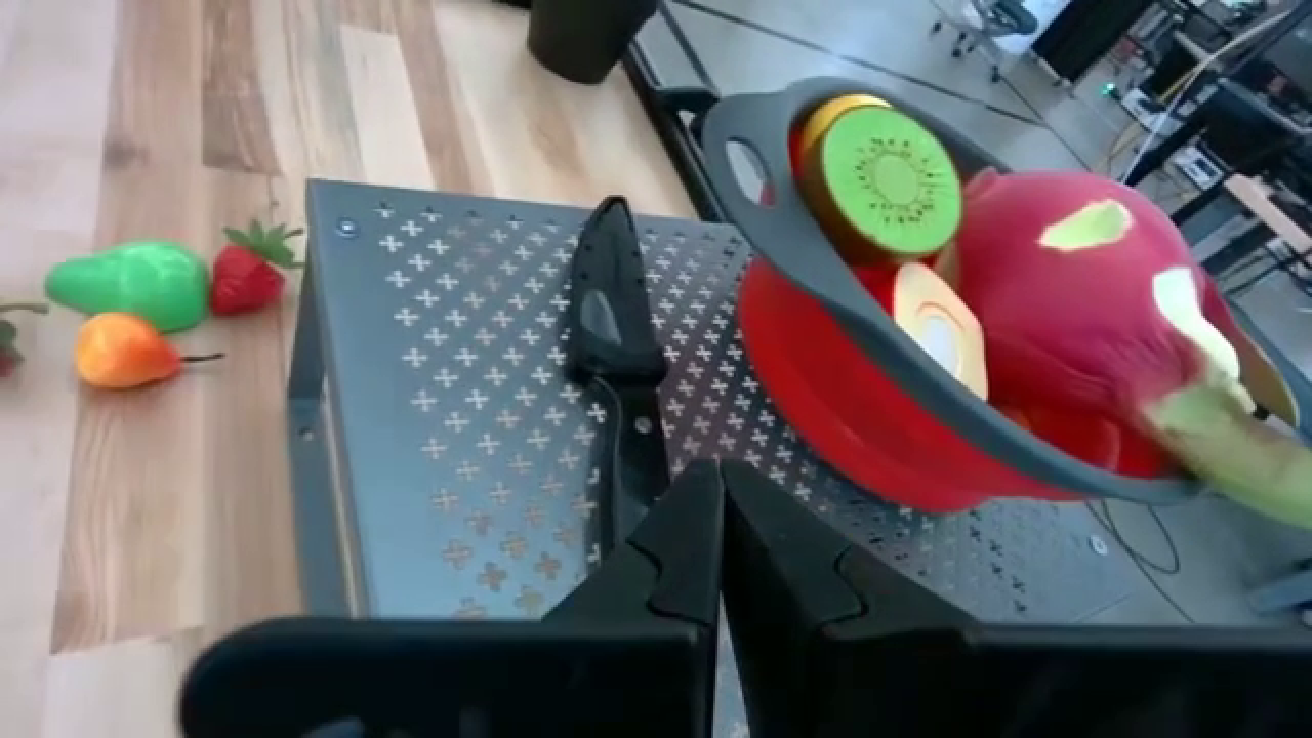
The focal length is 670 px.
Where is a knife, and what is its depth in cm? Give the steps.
Pixel: (611, 347)
Opposite edges: (576, 382), (665, 365)
Span in the image = √((665 - 576)² + (382 - 365)²) = 91 px
True span ≈ 3.0 cm
Distance = focal length · true span / span in the image = 670 · 3.0 / 91 = 22.1 cm
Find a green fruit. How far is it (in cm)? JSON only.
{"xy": [144, 277], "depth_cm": 30.3}
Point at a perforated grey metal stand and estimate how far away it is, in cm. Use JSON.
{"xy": [443, 423], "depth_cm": 19.6}
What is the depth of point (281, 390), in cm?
32.2
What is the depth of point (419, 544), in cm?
17.2
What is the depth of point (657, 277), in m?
0.276
